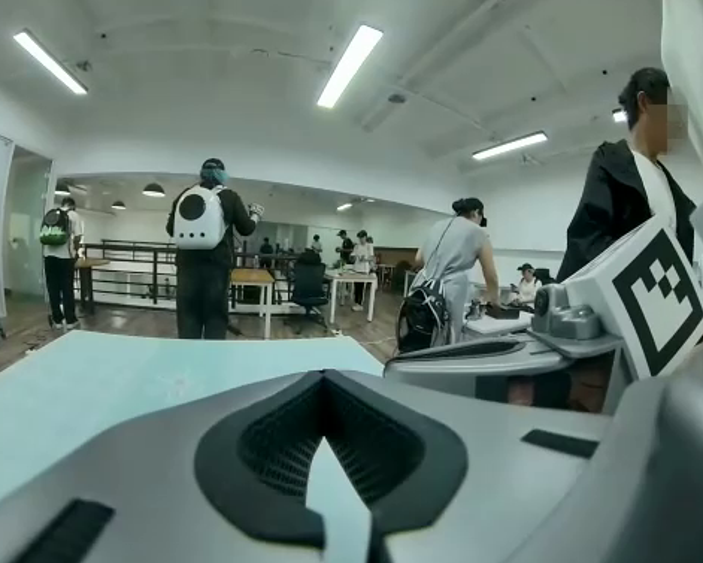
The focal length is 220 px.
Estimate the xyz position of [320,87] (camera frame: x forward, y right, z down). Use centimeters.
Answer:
(240.8, -33.6, -260.5)

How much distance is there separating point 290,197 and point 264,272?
9.731ft

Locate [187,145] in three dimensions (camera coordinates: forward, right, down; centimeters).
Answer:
(226.9, -219.7, -186.8)

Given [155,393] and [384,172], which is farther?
[384,172]

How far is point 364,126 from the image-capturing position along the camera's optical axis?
3226 mm

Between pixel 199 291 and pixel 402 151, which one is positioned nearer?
pixel 199 291

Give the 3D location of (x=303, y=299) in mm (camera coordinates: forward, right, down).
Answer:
(2940, -628, 243)

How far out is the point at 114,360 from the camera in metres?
0.432

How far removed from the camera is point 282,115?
2.731 metres

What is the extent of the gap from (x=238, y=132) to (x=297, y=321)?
285.1 cm

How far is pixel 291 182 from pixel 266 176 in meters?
0.382

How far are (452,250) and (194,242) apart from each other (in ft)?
5.317

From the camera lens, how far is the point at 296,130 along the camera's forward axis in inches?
113.64

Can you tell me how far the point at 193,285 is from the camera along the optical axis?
1.340 m

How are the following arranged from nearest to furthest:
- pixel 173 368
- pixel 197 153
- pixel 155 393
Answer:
1. pixel 155 393
2. pixel 173 368
3. pixel 197 153

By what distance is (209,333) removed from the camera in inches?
57.24

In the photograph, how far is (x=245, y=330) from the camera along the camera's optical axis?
7.946 feet

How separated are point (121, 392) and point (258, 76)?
11.506ft

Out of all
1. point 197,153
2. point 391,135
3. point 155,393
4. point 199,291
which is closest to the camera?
point 155,393

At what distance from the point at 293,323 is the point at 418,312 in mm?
2046

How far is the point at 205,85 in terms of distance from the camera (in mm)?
2101

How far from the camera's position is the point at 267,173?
2862 mm

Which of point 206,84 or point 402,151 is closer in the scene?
point 206,84
